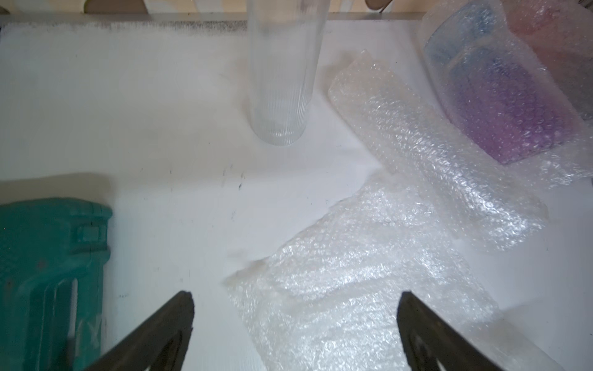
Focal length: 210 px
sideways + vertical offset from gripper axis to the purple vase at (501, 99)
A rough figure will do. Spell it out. right by thirty-one centimetres; up by five centimetres
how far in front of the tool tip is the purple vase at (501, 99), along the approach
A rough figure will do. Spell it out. twenty-seven centimetres
